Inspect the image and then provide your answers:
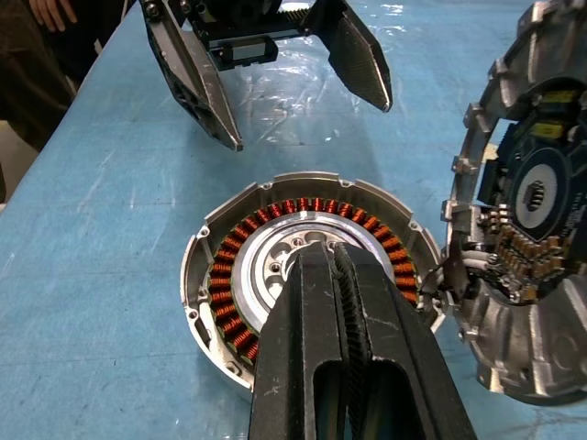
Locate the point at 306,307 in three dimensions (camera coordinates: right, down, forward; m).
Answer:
(0.003, 0.017, 0.068)

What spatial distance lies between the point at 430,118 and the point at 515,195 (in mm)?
182

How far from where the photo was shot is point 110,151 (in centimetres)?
22.7

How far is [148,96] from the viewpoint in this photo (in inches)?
10.58

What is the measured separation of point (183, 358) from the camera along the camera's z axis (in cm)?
14.5

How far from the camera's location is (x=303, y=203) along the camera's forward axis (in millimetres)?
158

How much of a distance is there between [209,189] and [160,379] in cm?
10.4

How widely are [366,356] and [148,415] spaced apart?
108 mm

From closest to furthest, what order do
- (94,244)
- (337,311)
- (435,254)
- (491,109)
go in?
(337,311) < (491,109) < (435,254) < (94,244)

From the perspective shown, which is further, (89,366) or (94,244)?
(94,244)

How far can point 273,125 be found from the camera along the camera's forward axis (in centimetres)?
24.8

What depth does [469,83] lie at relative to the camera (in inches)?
11.77

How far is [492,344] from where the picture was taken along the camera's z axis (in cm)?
9.4

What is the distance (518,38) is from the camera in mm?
96

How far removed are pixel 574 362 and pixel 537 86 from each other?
66mm

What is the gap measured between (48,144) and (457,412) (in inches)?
10.53

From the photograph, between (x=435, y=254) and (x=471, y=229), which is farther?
(x=435, y=254)

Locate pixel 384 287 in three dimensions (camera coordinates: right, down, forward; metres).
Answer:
(0.020, 0.014, 0.073)

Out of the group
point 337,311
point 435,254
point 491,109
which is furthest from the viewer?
point 435,254

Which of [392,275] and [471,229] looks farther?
[392,275]

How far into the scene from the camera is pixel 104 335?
0.493 feet

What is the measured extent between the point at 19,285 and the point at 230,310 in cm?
10.9

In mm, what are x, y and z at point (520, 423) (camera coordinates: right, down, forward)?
(88, 78, 135)
